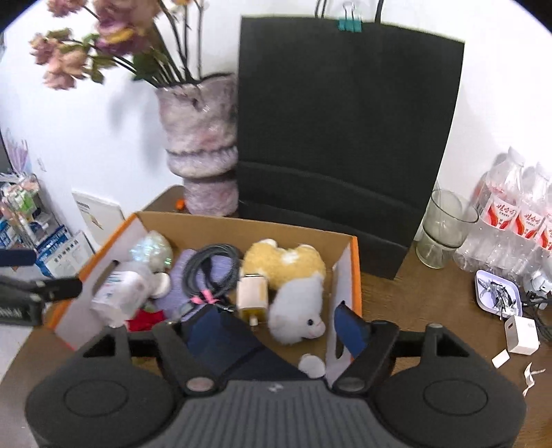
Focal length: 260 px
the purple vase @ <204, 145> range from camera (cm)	32.3
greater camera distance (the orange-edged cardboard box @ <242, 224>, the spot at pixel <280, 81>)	orange-edged cardboard box @ <242, 224>
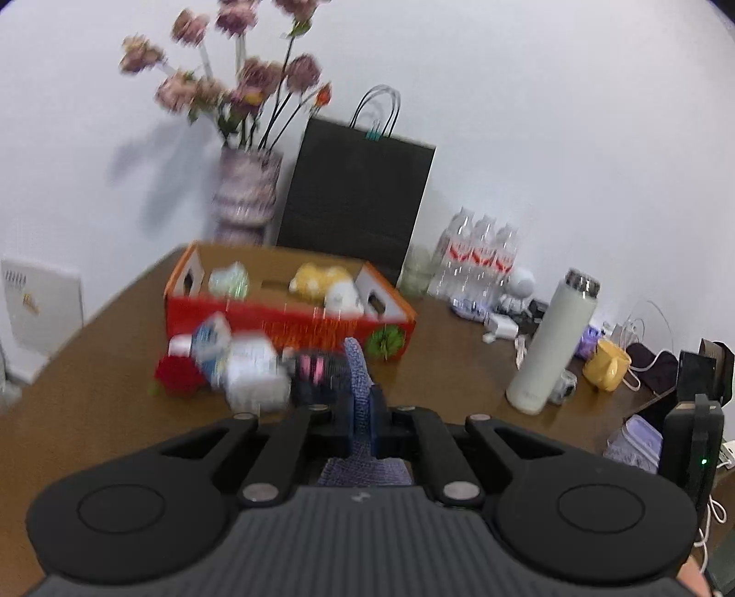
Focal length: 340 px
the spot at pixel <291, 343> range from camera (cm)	41.2
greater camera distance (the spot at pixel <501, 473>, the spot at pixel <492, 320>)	spot at pixel <492, 320>
